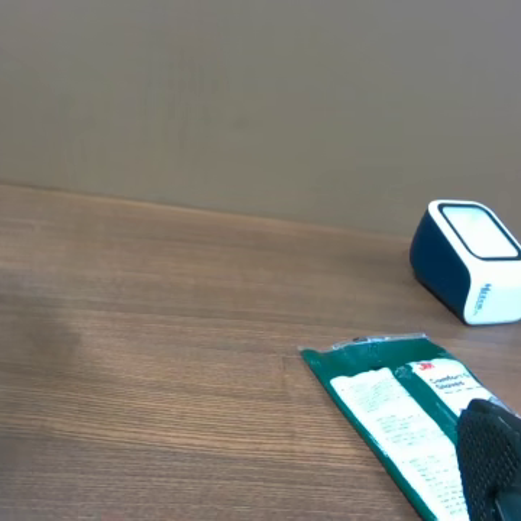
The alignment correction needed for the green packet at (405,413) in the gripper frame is 0.134 m right and 0.171 m down.
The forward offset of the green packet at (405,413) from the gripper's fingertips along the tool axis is 0.181 m.
